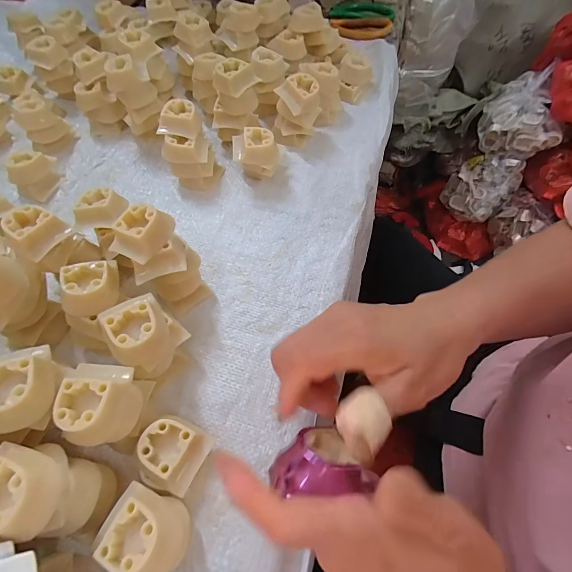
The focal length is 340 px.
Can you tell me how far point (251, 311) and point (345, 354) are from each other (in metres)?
0.138

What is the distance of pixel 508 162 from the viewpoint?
3.358ft

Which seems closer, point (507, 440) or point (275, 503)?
point (275, 503)

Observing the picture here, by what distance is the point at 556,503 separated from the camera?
8.33 inches

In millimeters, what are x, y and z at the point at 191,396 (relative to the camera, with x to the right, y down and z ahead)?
(-71, 84, 262)

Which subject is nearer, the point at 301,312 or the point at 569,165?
the point at 301,312

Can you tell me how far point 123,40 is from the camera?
15.25 inches

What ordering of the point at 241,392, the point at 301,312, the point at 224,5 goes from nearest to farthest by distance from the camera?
1. the point at 241,392
2. the point at 301,312
3. the point at 224,5

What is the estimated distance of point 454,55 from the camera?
1032 mm

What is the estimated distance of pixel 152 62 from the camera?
0.396 metres

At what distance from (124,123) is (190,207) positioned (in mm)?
160

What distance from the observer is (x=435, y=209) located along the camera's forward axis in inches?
47.95

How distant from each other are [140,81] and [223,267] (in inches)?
8.72

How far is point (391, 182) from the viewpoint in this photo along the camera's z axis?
4.110 ft

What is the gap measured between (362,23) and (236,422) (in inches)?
23.62

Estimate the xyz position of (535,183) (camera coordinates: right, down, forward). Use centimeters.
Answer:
(75.9, -31.2, 104.7)

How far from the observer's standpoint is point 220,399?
259mm

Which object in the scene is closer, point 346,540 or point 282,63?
point 346,540

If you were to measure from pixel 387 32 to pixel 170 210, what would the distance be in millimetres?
438

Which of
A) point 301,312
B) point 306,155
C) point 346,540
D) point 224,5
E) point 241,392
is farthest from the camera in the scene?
point 224,5

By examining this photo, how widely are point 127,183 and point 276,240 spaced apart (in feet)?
0.598

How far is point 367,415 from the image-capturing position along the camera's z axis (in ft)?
0.490

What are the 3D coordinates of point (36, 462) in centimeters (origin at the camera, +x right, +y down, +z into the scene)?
(-13.0, 9.2, 18.0)
